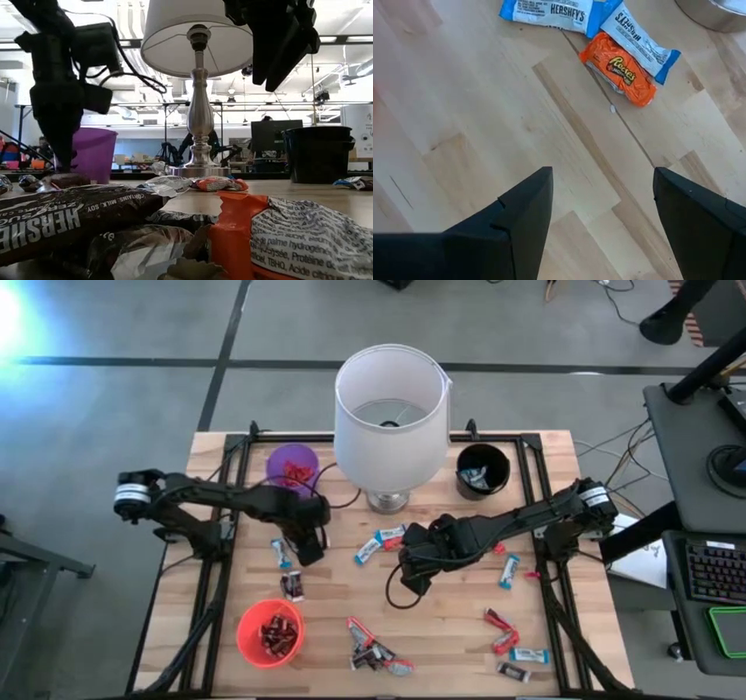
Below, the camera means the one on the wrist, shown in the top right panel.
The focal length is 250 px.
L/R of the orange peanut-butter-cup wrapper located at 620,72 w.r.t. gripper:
Right.
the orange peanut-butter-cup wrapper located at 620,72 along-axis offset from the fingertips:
14.0 centimeters.
